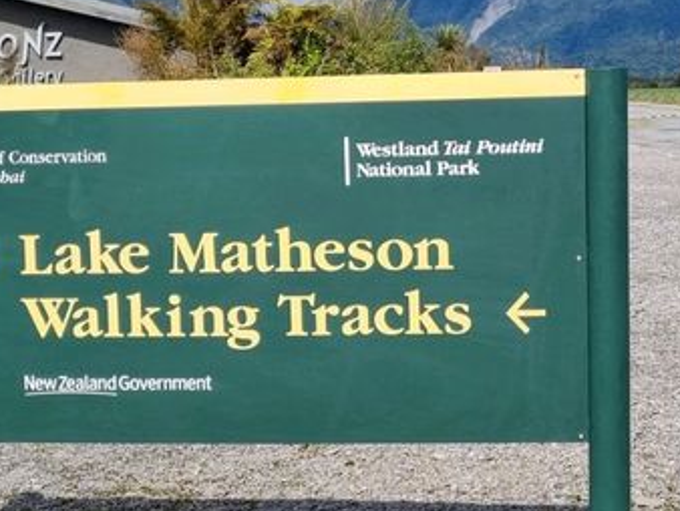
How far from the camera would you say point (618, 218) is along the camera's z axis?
329 centimetres

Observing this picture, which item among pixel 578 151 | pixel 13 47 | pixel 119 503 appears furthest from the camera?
pixel 13 47

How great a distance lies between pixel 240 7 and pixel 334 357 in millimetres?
16981

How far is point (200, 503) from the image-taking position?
4.97 meters

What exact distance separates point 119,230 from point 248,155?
419 millimetres

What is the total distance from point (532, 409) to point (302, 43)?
1656 cm

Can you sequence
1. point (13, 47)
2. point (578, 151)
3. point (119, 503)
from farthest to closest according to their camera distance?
1. point (13, 47)
2. point (119, 503)
3. point (578, 151)

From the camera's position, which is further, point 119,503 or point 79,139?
point 119,503

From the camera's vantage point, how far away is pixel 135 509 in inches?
193

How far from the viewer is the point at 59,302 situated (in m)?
3.63

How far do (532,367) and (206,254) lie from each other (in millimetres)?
929

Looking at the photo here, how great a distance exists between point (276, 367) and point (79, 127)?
33.2 inches

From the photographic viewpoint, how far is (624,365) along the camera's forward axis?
11.0ft

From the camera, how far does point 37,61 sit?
20.9m

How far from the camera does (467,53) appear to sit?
40.0 metres

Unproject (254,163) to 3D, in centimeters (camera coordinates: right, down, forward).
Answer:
(-23, -24, 350)

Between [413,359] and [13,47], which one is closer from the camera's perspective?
[413,359]

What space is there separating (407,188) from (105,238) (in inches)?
33.4

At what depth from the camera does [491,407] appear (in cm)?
344

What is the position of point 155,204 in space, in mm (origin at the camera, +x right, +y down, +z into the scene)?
(-500, -139, 3563)

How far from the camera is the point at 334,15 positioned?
2204 cm

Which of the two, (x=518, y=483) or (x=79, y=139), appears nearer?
(x=79, y=139)

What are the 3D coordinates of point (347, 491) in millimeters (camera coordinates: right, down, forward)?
(28, 921, 5060)
